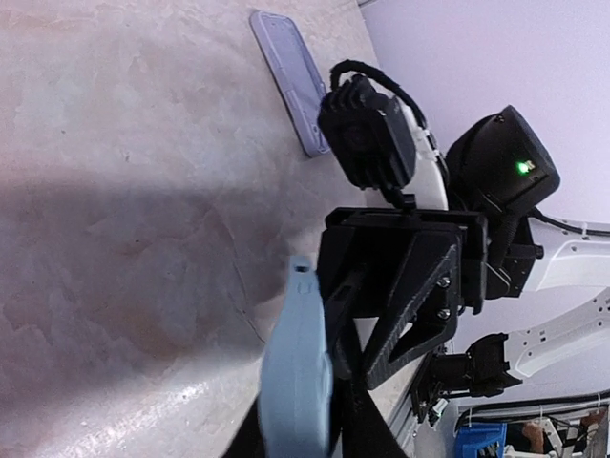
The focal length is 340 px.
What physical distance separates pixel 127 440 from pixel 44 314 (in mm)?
69

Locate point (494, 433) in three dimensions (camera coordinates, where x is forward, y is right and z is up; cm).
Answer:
(58.9, 43.6, -47.0)

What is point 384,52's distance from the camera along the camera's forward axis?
26.59 inches

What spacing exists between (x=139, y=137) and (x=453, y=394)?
0.549 meters

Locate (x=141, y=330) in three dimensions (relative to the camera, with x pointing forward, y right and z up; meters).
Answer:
(0.144, -0.078, -0.048)

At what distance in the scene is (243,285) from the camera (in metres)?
0.208

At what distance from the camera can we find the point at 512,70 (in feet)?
1.762

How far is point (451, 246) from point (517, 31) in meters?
0.660

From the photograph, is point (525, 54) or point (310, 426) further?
point (525, 54)

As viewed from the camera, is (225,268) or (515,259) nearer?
(225,268)

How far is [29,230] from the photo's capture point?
0.107 metres

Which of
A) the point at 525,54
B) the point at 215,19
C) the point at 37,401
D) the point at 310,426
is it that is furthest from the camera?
the point at 525,54

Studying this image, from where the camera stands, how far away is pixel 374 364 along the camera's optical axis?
0.420 ft

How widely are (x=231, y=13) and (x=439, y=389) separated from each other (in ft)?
1.838

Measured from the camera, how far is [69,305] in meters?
0.116

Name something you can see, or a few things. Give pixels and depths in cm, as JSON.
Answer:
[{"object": "pale lavender case", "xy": [291, 80], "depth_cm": 29.8}, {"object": "light-blue slab", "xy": [297, 383], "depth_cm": 5.8}]

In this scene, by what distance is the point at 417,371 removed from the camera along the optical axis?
0.458 m

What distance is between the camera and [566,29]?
0.452 metres
